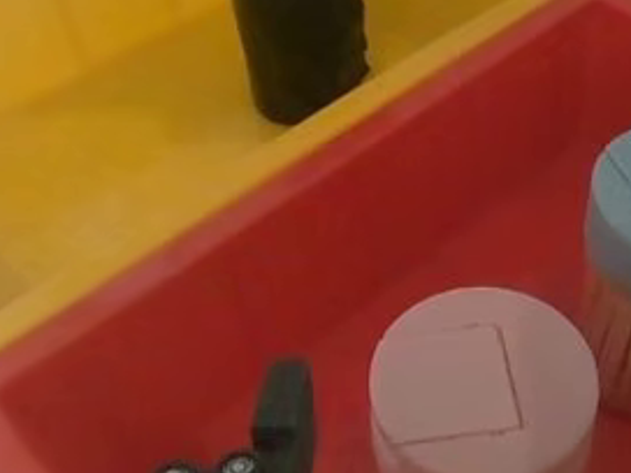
What's the range from the camera to the pink-lidded jar seen at x=483, y=383 (m)? Not visible? Then just say "skip".
Answer: about 0.196 metres
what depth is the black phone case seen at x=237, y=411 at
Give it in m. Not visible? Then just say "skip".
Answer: skip
